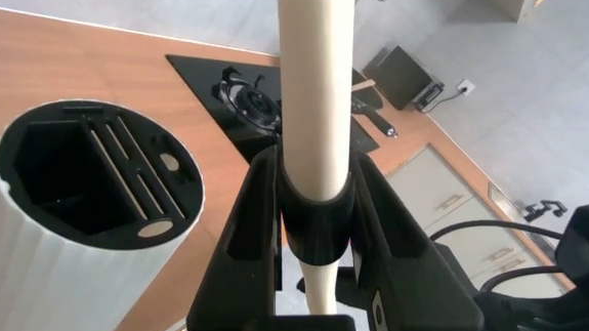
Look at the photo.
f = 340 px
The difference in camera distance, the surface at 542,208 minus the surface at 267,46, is 0.5 m.
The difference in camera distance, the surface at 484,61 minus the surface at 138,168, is 1.4 m.
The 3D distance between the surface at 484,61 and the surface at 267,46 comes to 1.2 m.
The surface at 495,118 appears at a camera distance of 1.7 m.
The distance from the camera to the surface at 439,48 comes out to 1.7 m.
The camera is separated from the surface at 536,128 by 1.6 m.
